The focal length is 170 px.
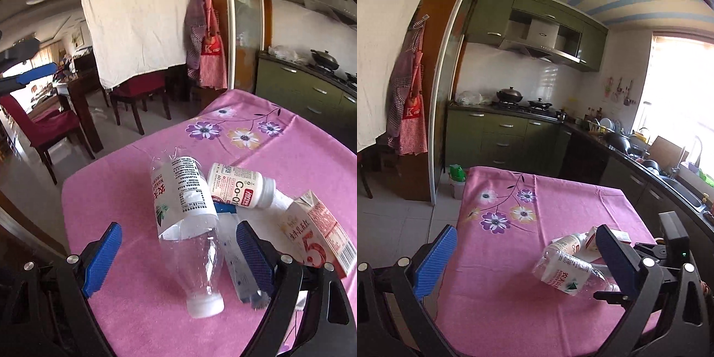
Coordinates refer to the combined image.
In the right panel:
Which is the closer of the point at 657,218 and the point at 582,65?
the point at 657,218

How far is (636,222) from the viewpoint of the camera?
0.539 metres

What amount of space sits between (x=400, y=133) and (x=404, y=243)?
2.551 ft

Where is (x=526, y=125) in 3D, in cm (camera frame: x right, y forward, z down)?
(-9.0, 182.7, -59.1)

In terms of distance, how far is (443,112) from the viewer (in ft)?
4.432

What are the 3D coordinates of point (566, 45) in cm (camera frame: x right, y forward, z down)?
(47.9, 181.8, -188.2)

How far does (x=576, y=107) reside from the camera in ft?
7.752

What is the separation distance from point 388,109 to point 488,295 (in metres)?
1.213

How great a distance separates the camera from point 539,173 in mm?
2179

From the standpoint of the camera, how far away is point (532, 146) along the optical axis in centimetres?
197.1

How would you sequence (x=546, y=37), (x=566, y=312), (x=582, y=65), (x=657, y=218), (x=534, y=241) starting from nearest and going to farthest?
(x=566, y=312)
(x=534, y=241)
(x=657, y=218)
(x=546, y=37)
(x=582, y=65)

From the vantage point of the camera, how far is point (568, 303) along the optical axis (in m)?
0.245

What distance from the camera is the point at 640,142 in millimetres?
1458

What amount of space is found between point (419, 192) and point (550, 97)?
205.5cm

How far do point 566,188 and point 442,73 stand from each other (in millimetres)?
1263

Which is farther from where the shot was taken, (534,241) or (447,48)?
(447,48)

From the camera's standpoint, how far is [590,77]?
205.6cm

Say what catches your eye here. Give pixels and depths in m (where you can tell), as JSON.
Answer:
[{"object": "pill bottle", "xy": [568, 241], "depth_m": 0.330}, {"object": "clear bottle", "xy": [565, 272]}, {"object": "cloth", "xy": [527, 275], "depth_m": 0.286}, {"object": "carton", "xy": [620, 236]}]
